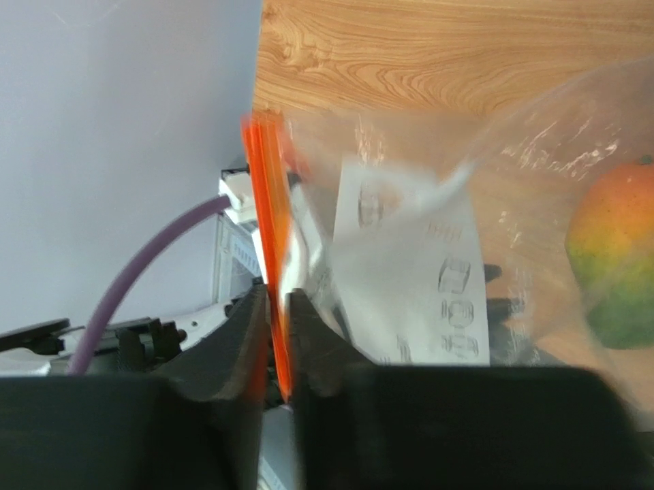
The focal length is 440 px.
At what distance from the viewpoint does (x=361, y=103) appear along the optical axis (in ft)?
1.529

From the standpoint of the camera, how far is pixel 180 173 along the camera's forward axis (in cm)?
66.2

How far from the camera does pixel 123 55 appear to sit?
530 millimetres

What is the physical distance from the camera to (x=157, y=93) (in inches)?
22.82

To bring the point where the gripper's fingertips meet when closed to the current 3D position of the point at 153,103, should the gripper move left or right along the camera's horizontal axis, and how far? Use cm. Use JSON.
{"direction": "left", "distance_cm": 22.2}

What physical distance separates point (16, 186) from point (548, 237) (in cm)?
59.0

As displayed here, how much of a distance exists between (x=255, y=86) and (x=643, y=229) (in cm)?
47.8

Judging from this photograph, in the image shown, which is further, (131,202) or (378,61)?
(131,202)

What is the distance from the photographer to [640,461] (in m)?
0.032

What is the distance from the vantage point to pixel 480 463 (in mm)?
31

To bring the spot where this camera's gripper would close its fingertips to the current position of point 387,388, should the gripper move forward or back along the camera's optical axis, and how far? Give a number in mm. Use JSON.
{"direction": "back", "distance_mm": 113}

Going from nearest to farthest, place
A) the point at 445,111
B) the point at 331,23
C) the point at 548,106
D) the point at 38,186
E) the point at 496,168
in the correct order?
the point at 548,106
the point at 496,168
the point at 445,111
the point at 331,23
the point at 38,186

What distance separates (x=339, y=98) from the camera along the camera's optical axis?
1.603 ft

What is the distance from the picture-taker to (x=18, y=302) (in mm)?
586

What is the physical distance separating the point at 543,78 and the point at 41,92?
0.529m

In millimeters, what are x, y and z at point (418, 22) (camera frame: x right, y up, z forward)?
(80, 198, 398)

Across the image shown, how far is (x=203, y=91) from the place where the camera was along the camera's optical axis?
0.619 meters

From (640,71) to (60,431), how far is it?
0.360 meters

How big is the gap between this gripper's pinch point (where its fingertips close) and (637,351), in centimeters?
27.8

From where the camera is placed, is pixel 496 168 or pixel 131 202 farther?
pixel 131 202

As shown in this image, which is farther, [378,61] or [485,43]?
[378,61]

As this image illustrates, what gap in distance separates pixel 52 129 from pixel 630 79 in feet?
1.907

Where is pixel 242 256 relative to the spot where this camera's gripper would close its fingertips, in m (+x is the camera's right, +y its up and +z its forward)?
(-0.124, -0.003, 0.568)

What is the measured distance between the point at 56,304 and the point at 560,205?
0.657m

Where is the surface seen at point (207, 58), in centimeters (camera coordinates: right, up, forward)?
(-16.7, 26.2, 59.7)

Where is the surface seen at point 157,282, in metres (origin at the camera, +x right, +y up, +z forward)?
(-0.292, -0.065, 0.726)

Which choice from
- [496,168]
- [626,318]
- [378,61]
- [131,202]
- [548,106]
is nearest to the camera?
[626,318]
